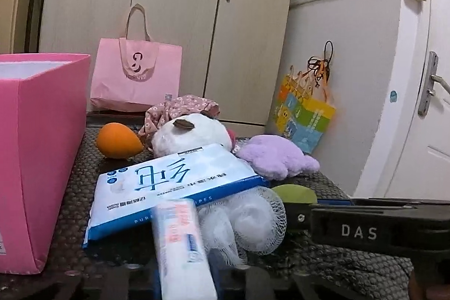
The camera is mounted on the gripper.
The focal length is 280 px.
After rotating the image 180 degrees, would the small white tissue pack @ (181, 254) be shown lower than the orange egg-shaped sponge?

no

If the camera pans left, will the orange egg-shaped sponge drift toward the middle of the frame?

yes

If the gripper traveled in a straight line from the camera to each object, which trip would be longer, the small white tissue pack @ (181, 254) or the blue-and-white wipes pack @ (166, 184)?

the blue-and-white wipes pack

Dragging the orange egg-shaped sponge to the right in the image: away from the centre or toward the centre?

toward the centre

